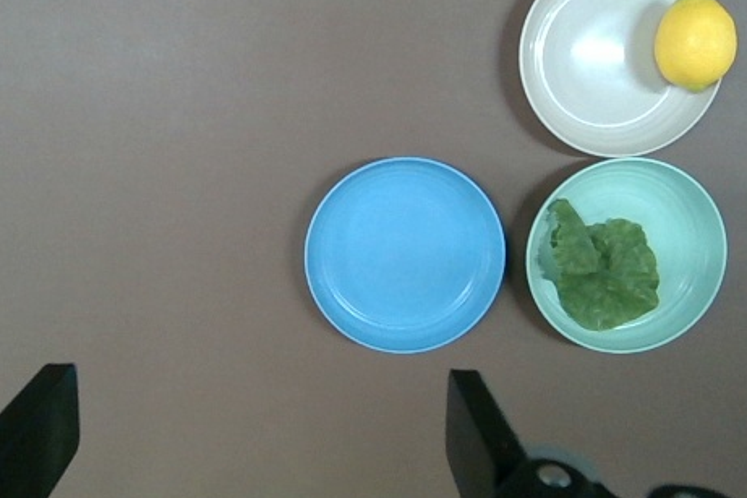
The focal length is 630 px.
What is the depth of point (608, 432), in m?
0.658
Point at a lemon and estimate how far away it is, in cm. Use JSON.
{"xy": [695, 38], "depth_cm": 55.1}
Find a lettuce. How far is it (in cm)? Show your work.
Position in the image: (606, 261)
Edge pixels: (558, 268), (653, 254)
Apparent size = sqrt((653 - 558)^2 + (268 - 254)^2) = 96 px
True size ≈ 9.3 cm
Depth = focal length * true size / apparent size = 630 * 9.3 / 96 = 61.0 cm
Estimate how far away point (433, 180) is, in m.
0.620
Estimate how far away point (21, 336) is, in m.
0.658
